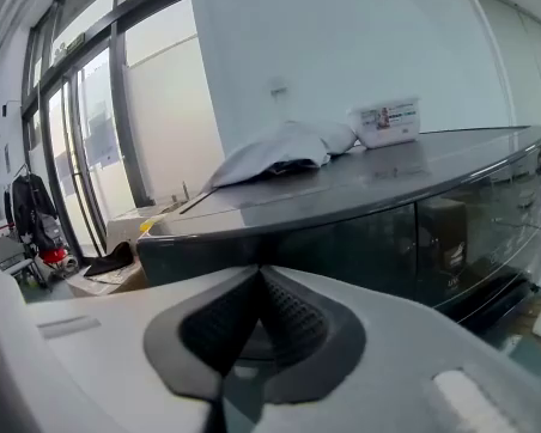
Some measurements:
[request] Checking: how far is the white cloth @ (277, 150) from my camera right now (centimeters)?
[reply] Somewhere near 26.2 centimeters.
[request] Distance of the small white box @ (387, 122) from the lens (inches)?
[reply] 11.9 inches from the camera.
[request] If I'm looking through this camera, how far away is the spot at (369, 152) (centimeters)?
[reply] 29.4 centimeters.
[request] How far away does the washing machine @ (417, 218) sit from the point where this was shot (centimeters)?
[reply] That's 9.3 centimeters.
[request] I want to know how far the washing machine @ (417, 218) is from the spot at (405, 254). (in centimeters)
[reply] That's roughly 2.3 centimeters.
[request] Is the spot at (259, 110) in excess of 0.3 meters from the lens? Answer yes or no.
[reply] Yes
